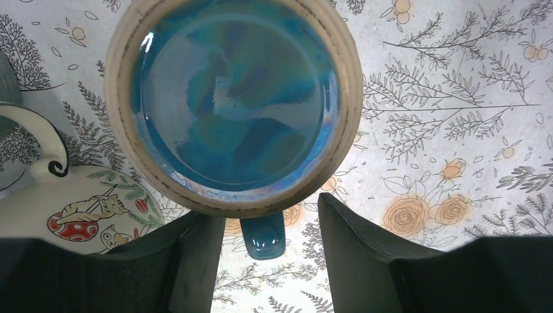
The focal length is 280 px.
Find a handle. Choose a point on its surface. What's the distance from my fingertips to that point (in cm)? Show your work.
Where the fingertips would meet: at (273, 194), depth ≈ 14.9 cm
Handle: at (51, 167), depth ≈ 16.9 cm
Ahead = object depth − fingertip depth = 16.9 − 14.9 = 2.0 cm
Right of the fingertips ≈ -13.6 cm
Down from the fingertips ≈ -1.4 cm
Distance = √(ahead² + right² + down²) = √(2.0² + (-13.6)² + (-1.4)²) = 13.8 cm
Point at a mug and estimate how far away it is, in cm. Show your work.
Pixel: (233, 83)
Edges: (114, 129), (357, 129)
Apparent size = 357 − 114 = 243 px
True size ≈ 7.9 cm
Distance from the camera = focal length × true size / apparent size = 280 × 7.9 / 243 = 9.1 cm
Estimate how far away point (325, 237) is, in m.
0.13
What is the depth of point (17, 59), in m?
0.18
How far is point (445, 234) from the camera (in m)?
0.25
